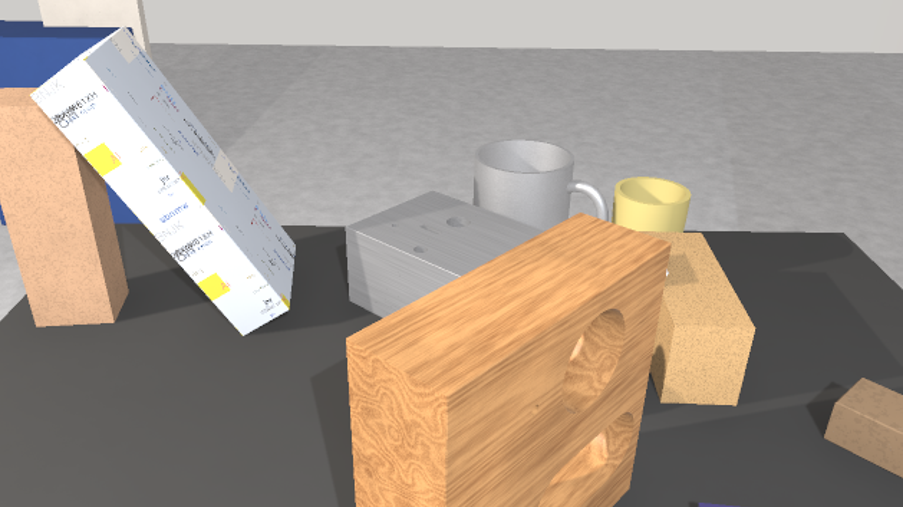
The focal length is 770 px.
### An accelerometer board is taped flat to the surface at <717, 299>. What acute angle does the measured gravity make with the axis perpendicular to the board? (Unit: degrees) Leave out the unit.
0

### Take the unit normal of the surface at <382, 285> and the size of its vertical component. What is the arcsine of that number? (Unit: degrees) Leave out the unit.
0

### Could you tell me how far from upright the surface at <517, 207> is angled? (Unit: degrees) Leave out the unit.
0

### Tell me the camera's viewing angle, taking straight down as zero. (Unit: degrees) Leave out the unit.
63

